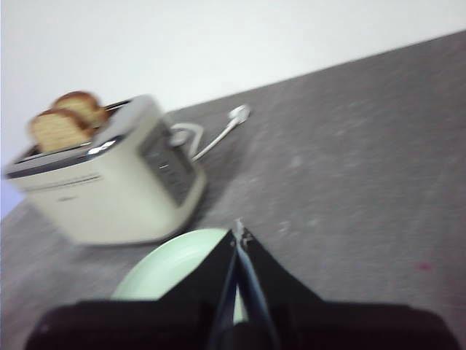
Operator: Quick one: lateral offset from the jaws to the toaster at (x=108, y=190)? (Unit: cm)
Robot: Left: 16.4 cm.
Operator: Quick one: depth of the plate at (x=172, y=270)? (Unit: cm)
Robot: Around 42.7 cm.
Operator: Does the end effector need a leftward or rightward shift to align with the plate at (x=172, y=270)?
Robot: Left.
